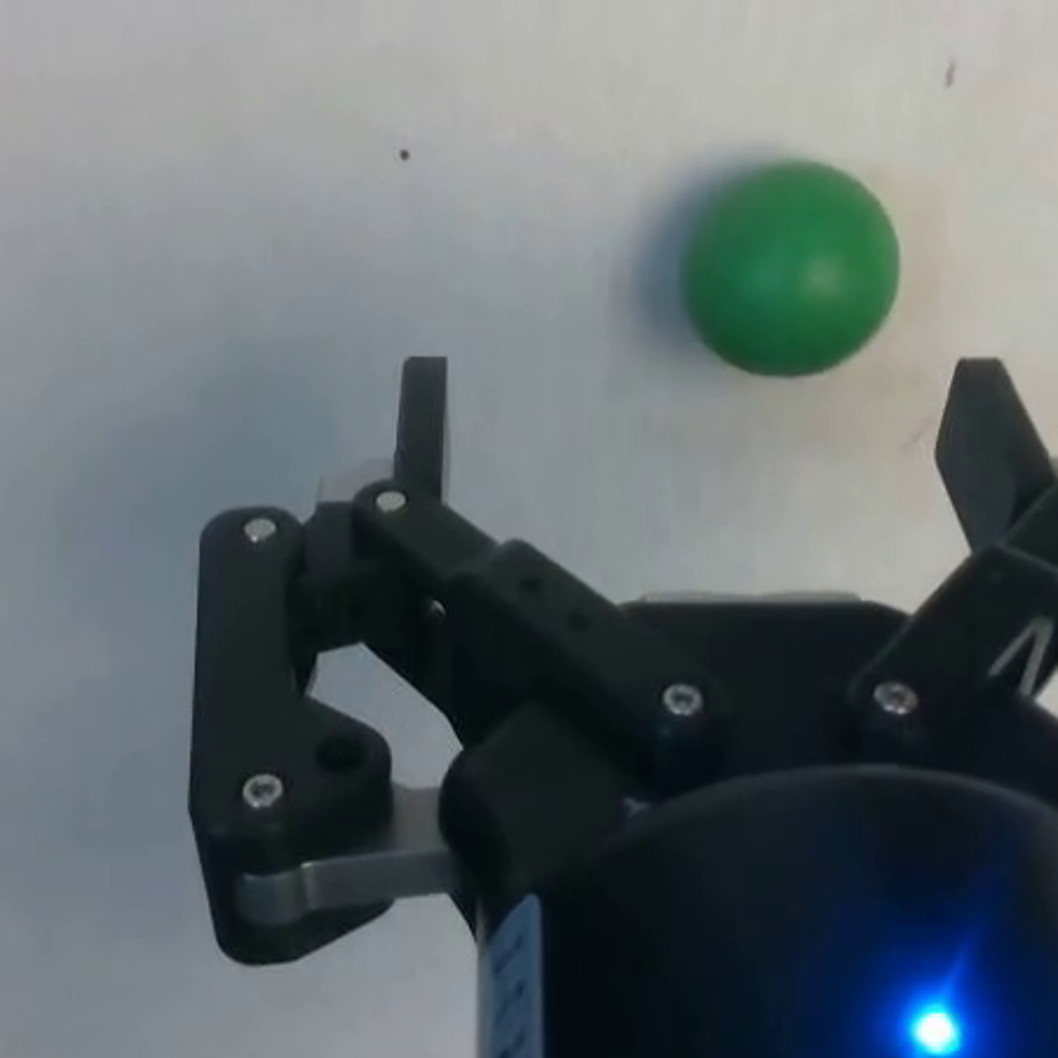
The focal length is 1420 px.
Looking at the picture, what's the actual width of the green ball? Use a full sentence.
Side to side, the width of the green ball is about 44 mm.
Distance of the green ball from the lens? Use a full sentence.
The distance from the camera to the green ball is 278 mm.
